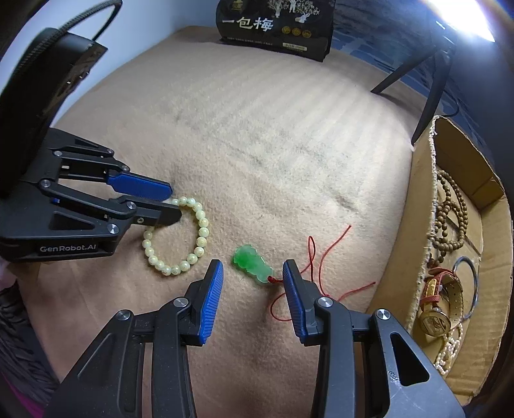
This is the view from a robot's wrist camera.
> how far is the green jade pendant from the camera along each axis (x right, y down, z forward)? give three numbers in cm.
(0.0, 3.8, 13.2)
